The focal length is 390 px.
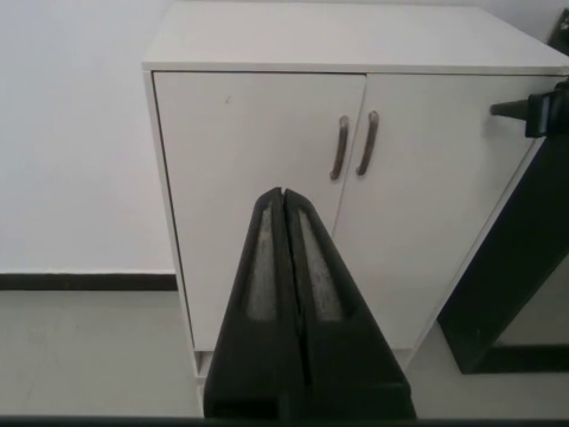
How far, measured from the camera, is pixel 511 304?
2.370 feet

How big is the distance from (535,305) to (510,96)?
17.59 inches

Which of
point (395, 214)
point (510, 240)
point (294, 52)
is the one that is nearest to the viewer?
point (294, 52)

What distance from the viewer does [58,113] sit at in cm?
65.2

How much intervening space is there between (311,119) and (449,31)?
236 millimetres

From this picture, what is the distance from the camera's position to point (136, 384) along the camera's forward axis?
80.8 cm

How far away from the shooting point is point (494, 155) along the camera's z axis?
0.494 metres

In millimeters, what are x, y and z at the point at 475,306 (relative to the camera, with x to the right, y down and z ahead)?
(389, 191, 828)

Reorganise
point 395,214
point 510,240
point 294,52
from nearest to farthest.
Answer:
point 294,52, point 395,214, point 510,240

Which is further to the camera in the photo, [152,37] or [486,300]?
[486,300]

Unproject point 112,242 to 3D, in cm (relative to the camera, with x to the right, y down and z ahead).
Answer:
(-39.5, 6.6, 86.2)

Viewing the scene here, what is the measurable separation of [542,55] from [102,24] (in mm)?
587

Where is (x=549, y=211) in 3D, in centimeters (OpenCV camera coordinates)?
(41.3, -0.2, 64.5)

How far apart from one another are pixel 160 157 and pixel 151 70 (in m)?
0.098

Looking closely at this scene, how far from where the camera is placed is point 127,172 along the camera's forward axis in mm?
744

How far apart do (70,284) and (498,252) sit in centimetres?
95.4

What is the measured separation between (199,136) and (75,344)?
0.691 metres

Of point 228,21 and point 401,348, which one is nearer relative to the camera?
point 228,21

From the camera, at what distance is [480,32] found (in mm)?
520

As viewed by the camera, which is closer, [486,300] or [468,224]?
[468,224]

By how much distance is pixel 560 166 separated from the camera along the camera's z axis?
2.070 ft

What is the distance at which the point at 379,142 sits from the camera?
462 mm

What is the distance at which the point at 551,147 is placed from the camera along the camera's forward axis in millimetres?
649
